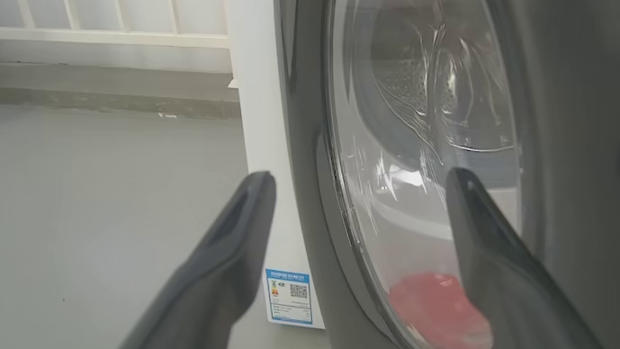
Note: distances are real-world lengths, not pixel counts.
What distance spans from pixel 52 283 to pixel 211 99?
0.781m

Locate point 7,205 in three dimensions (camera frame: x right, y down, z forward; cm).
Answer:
(-74.2, 7.6, 115.9)

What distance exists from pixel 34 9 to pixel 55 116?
0.466 metres

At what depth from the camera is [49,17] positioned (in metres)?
1.753

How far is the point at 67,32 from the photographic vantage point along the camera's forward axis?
1.735m

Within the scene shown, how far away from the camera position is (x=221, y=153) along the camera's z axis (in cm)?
133.3

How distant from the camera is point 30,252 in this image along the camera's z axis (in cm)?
99.1

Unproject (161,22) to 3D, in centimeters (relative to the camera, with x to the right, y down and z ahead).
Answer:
(-52.9, -55.0, 160.3)

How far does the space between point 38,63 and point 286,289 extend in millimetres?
1792

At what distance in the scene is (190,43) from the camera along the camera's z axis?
62.73 inches

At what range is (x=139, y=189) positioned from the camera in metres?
1.183

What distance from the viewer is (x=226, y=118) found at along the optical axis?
5.079ft

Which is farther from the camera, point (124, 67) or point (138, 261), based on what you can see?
point (124, 67)

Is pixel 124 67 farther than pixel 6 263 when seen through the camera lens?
Yes

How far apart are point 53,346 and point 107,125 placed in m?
0.939

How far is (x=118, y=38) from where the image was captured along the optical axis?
1657 mm

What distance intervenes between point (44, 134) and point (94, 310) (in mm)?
930

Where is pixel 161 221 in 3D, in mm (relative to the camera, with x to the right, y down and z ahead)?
(-334, 108, 1056)

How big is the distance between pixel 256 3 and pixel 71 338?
0.652 metres

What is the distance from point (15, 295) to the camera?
0.884 m
